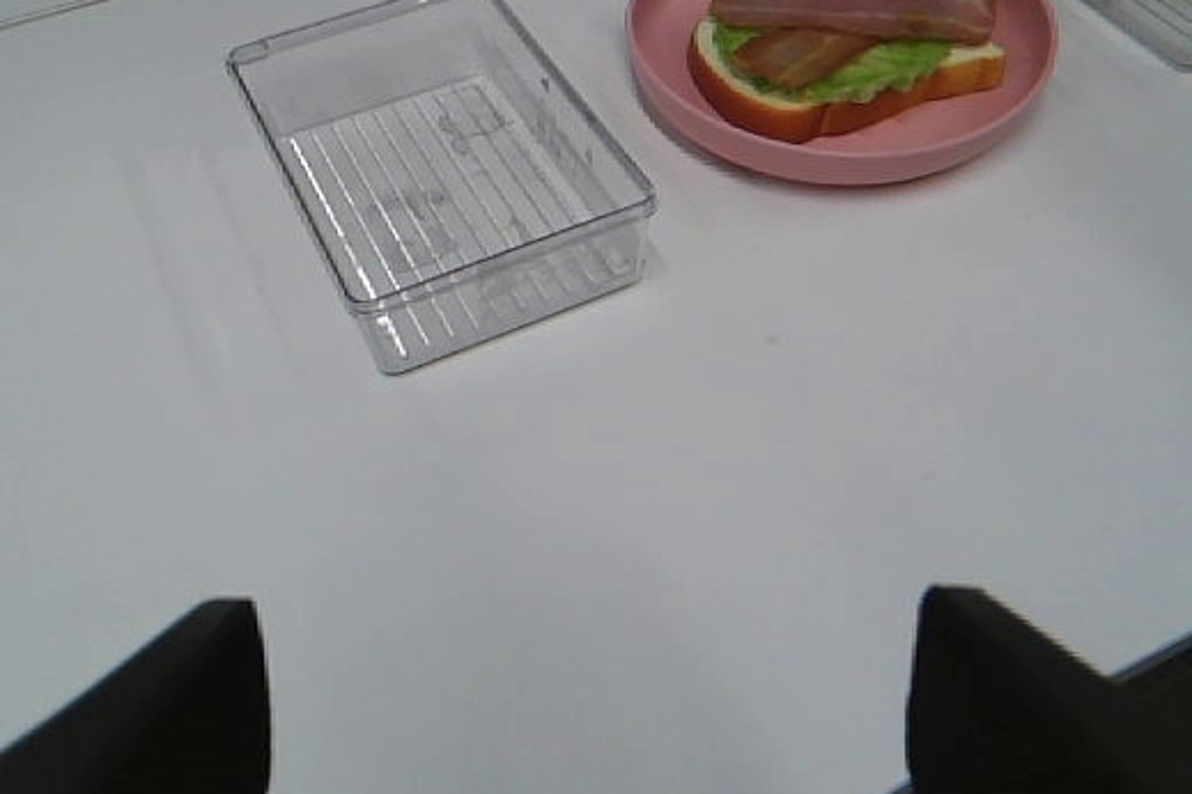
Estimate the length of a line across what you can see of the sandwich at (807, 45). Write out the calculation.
True size ≈ 15.2 cm
Endpoints: (690, 70), (993, 7)
Size in the image = √((993 − 690)² + (70 − 7)²) = 309 px
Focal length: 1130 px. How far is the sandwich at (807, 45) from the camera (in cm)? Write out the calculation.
Depth = focal length × true size / size in the image = 1130 × 15.2 / 309 = 55.6 cm
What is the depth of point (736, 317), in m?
0.481
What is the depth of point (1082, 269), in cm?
49.1
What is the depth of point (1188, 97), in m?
0.564
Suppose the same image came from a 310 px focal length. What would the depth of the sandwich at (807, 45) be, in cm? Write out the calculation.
Depth = focal length × true size / size in the image = 310 × 15.2 / 309 = 15.2 cm
